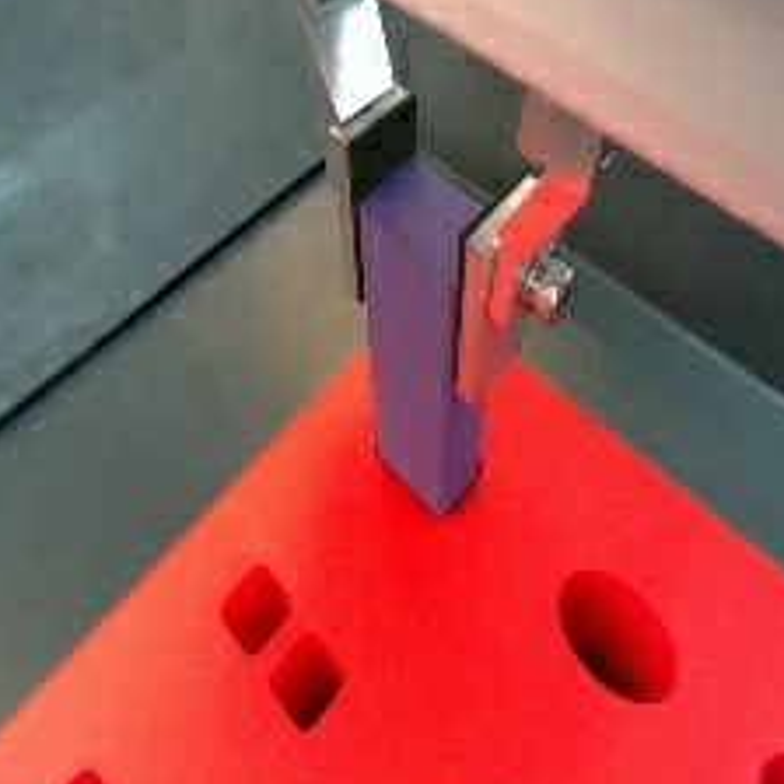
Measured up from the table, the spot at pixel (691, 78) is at 17.7 centimeters.
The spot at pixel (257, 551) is 4.9 centimeters above the table.
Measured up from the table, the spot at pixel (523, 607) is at 4.9 centimeters.
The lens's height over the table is 21.2 centimeters.
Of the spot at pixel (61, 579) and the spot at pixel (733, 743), the spot at pixel (733, 743) is higher.
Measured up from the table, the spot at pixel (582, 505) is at 4.9 centimeters.
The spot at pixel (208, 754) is 4.9 centimeters above the table.
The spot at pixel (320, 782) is 5.0 centimeters above the table.
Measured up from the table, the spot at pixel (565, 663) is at 4.9 centimeters.
